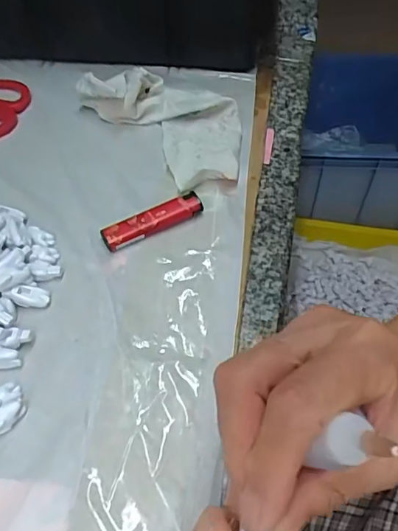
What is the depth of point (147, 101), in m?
0.395
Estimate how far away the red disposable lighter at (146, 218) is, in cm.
35.8
